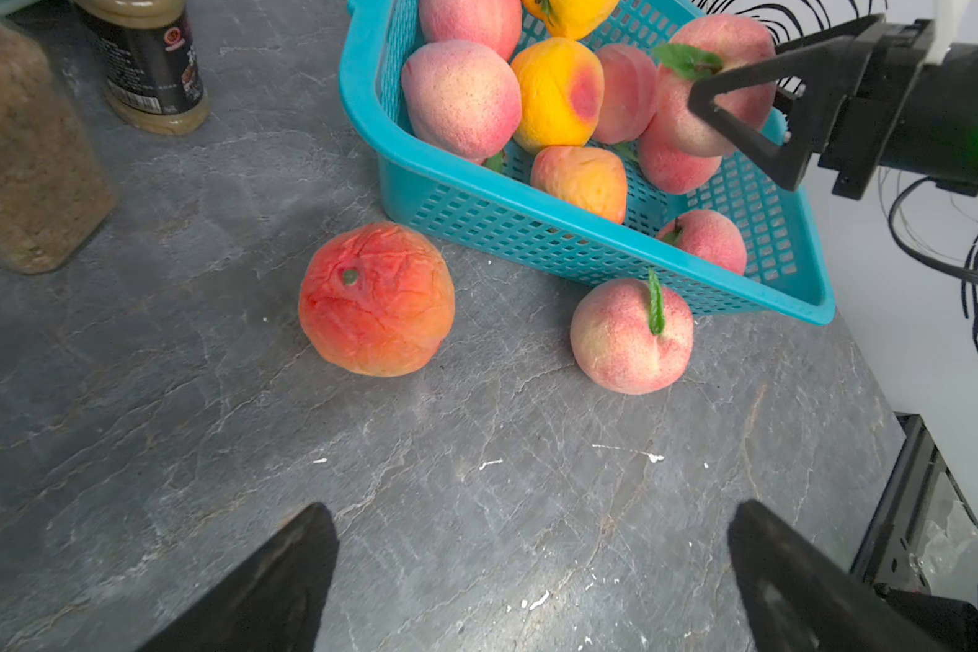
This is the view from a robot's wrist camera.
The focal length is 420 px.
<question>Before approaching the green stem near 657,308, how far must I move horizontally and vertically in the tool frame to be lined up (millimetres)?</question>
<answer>79 mm right, 41 mm down.</answer>
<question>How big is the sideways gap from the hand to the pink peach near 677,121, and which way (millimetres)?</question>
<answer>95 mm right.</answer>
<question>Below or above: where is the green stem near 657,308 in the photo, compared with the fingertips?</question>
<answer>Above.</answer>
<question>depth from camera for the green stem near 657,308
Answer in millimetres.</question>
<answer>Approximately 259 mm.</answer>
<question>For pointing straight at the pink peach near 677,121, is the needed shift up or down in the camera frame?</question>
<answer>Up.</answer>
